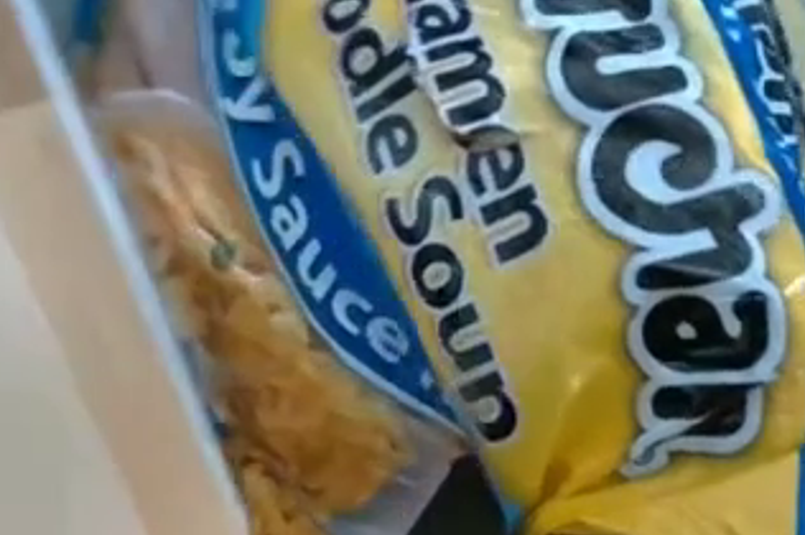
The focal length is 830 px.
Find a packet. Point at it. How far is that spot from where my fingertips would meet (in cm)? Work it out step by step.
Where the fingertips would meet: pixel (488, 497), depth ≈ 10.9 cm
Packet: pixel (485, 47), depth ≈ 8.6 cm
Ahead = object depth - fingertip depth = 8.6 - 10.9 = -2.3 cm
Right of the fingertips ≈ -0.3 cm
Down from the fingertips ≈ -5.1 cm
Straight-line distance = √(ahead² + right² + down²) = √((-2.3)² + (-0.3)² + (-5.1)²) = 5.6 cm
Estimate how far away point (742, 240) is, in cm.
7.9
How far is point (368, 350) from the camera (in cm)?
9.9
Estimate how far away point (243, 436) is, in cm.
11.8
